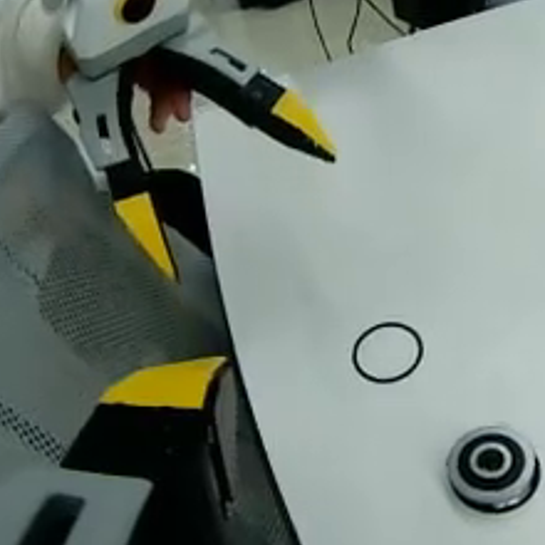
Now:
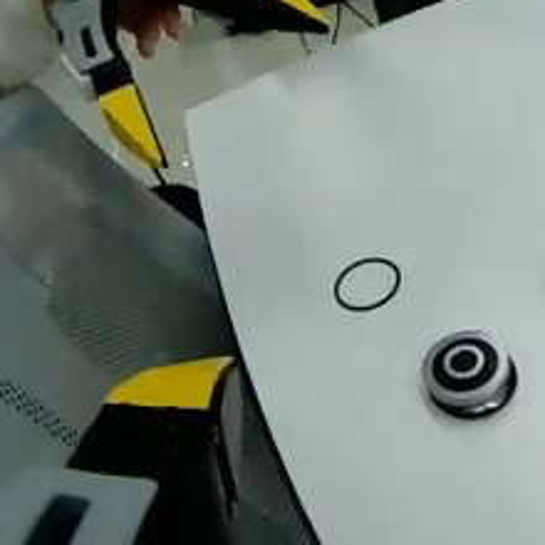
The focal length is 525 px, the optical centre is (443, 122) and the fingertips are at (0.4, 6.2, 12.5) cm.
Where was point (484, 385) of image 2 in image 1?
[510, 485]
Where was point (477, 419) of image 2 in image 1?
[499, 513]
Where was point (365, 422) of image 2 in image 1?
[384, 505]
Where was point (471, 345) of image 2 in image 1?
[498, 443]
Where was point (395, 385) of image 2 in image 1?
[415, 469]
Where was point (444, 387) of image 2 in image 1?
[469, 484]
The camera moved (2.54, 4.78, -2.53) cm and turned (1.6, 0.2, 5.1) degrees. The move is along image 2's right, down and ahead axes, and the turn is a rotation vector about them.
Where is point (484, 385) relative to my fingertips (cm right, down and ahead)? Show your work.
Same point in image 1: (510, 485)
Lens distortion: too large to triangulate
Depth by eye ≈ 21.6 cm
Right of the camera ≈ 1.8 cm
Down from the camera ≈ 11.9 cm
From the fingertips = (right, down, depth) − fingertips = (1.8, 11.9, 21.6) − (0.4, 6.2, 12.5) = (1.4, 5.7, 9.1) cm
Would the fingertips close on that exact spot? no
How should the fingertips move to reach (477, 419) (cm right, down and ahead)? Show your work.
Same point in image 1: (499, 513)
Lens distortion: too large to triangulate
Depth by eye ≈ 21.7 cm
Right of the camera ≈ 1.6 cm
Down from the camera ≈ 13.8 cm
From the fingertips = (right, down, depth) − fingertips = (1.6, 13.8, 21.7) − (0.4, 6.2, 12.5) = (1.2, 7.6, 9.2) cm
Would the fingertips close on that exact spot? no
